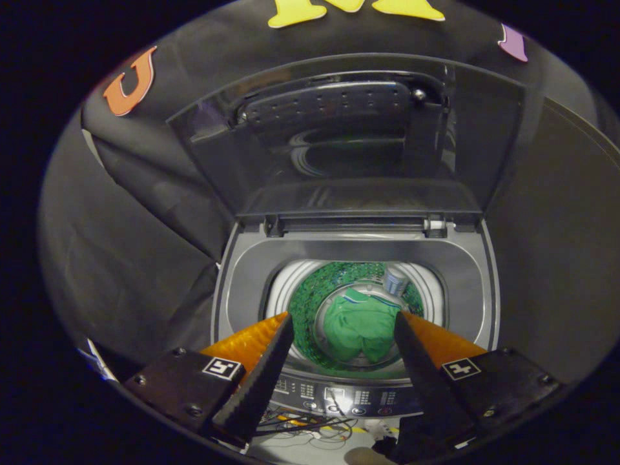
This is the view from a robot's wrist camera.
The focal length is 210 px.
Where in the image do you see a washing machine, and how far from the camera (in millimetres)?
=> 239,272, 275 mm
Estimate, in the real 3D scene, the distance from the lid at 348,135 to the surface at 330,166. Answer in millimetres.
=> 43 mm.
